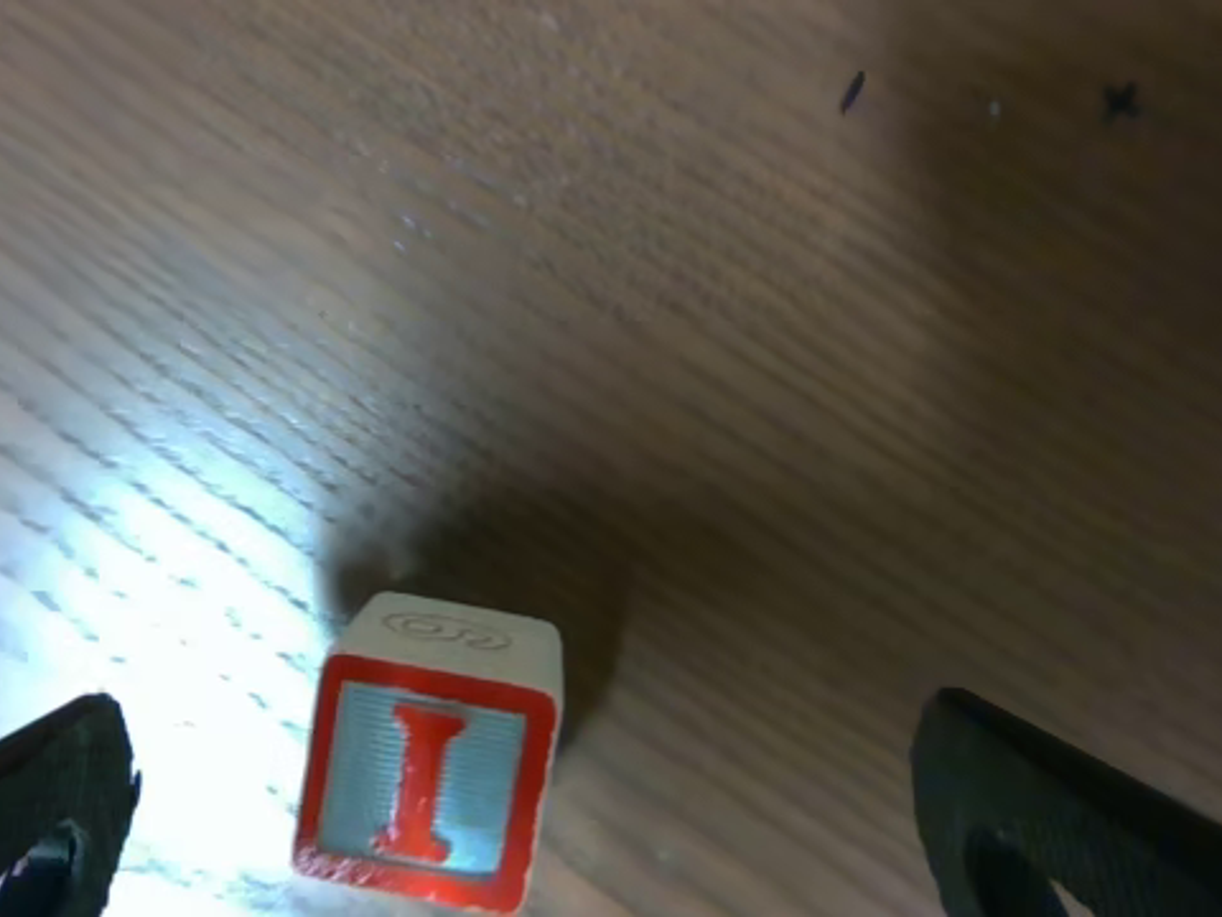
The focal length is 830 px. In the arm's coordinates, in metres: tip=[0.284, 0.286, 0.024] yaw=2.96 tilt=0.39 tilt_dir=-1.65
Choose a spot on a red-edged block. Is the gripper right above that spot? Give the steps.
Red-edged block: pixel (441, 686)
Going straight down, the gripper lands at: (509, 740)
Gap right in the image ~ -0.008 m
Gap up in the image ~ 0.007 m
Image right, in the arm's axes = (cos(yaw), sin(yaw)) = (cos(2.96), sin(2.96)) = (-0.984, 0.181)
Image up, in the arm's axes = (-sin(yaw), cos(yaw)) = (-0.181, -0.984)
Move = gap right * image right + gap up * image up = -0.008 * (-0.984, 0.181) + 0.007 * (-0.181, -0.984) = (0.007, -0.008) m
Goal = tip + move = (0.284, 0.286) + (0.007, -0.008) = (0.291, 0.278) m
Length of the move = sqrt(0.007**2 + (-0.008)**2) = 0.011 m
Lined up (within 0.02 m)? 0.011 < 0.02, so yes
